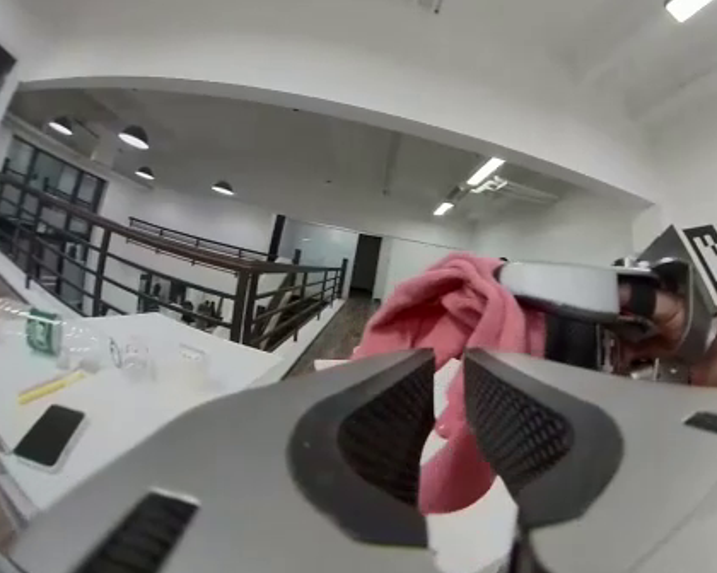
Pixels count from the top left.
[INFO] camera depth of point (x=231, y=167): 5.81 m
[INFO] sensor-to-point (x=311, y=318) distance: 4.37 m
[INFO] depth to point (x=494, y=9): 1.10 m
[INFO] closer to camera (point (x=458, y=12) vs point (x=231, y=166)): point (x=458, y=12)
